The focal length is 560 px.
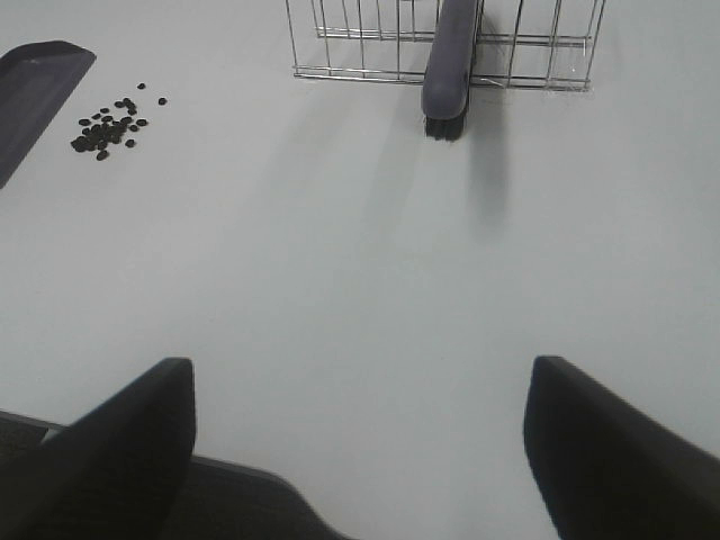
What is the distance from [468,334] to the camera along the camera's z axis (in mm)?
389

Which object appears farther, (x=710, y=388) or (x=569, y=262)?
(x=569, y=262)

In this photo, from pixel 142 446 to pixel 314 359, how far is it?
0.974 ft

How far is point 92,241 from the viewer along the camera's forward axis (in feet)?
1.553

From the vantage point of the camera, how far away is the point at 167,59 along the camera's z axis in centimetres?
64.1

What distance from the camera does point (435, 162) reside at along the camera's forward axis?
50.1 centimetres

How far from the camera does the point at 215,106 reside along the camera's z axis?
22.74 inches

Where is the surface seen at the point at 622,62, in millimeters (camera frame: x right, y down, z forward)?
(265, -190, 575)

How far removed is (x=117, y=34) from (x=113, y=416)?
2.311ft

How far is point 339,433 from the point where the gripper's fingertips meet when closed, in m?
0.247

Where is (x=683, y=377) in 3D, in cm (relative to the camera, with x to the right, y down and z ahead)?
(20.4, 8.0, 35.9)

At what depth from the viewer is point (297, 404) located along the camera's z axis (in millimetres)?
367

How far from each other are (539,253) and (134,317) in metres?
0.307

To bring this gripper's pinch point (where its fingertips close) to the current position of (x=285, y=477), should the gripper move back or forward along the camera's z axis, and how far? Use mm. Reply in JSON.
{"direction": "forward", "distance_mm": 219}

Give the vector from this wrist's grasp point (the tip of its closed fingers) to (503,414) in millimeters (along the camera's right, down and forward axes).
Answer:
(89, 71, 232)

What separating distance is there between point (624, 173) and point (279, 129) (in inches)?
12.29

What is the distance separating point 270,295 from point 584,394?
34.1 centimetres

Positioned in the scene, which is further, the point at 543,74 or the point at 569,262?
the point at 543,74

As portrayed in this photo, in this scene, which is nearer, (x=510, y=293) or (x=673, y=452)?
(x=673, y=452)

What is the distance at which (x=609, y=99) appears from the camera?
21.18 inches

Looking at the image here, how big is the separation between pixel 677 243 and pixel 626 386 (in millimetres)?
132

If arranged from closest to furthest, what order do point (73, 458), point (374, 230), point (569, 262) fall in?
1. point (73, 458)
2. point (569, 262)
3. point (374, 230)

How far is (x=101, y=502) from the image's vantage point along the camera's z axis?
0.079m

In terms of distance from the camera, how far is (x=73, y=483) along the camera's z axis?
0.072 m

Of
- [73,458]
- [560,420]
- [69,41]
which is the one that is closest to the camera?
[73,458]

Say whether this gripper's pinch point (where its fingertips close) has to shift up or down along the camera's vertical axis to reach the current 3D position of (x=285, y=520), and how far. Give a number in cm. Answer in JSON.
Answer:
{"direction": "down", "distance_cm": 12.3}

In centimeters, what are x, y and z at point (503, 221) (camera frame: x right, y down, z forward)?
(11.4, -2.3, 45.1)
